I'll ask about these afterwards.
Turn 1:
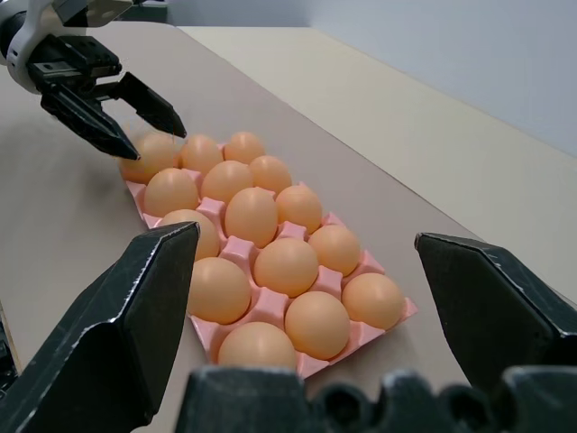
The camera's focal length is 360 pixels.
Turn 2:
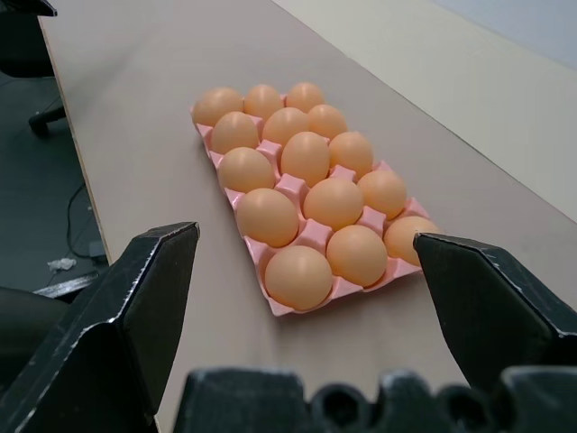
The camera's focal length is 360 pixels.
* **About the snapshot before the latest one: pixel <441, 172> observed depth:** 454mm.
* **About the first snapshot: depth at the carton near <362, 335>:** 218mm.
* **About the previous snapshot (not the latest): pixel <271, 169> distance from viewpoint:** 309mm.
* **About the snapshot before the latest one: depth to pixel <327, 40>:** 912mm.
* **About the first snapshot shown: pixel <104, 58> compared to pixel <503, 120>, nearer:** Pixel <104, 58>.
